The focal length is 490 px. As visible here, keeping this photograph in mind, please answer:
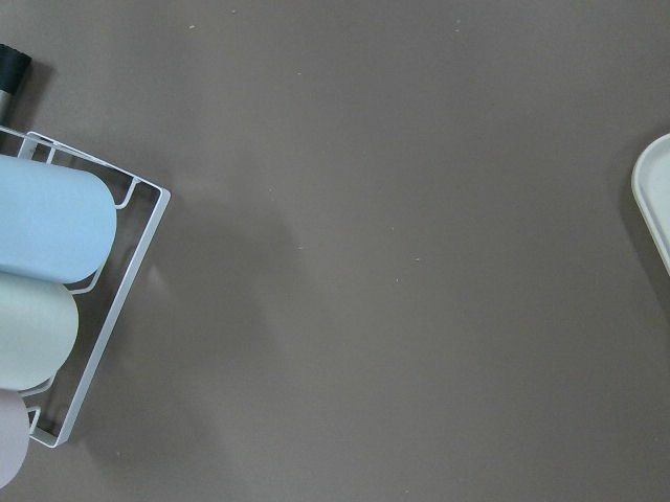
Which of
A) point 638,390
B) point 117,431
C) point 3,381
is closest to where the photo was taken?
point 3,381

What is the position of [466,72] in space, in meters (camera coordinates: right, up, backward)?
(0.099, 0.137, -0.368)

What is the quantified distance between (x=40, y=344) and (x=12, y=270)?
49 mm

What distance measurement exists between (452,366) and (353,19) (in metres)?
0.278

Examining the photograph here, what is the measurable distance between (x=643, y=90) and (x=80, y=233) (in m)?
0.395

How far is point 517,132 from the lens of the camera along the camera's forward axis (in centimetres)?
36.2

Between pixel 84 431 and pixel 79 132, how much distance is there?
248 mm

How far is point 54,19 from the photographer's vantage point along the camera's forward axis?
415mm

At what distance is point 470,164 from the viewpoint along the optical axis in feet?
1.198

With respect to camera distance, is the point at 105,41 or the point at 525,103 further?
the point at 105,41

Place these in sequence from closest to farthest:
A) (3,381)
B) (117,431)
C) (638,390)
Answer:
(3,381)
(638,390)
(117,431)

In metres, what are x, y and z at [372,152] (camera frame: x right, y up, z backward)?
(0.028, 0.078, -0.375)

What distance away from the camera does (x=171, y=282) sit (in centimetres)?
39.2

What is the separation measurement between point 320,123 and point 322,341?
6.67 inches

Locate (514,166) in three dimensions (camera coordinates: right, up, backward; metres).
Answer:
(0.133, 0.065, -0.361)

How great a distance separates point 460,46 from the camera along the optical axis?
37.0cm

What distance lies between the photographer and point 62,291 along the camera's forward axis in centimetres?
31.6

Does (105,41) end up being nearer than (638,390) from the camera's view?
No

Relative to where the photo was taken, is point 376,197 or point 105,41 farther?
point 105,41

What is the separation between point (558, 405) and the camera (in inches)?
13.82

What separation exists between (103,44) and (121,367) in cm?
27.0

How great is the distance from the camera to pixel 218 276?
1.271ft

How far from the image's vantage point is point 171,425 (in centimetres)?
38.8
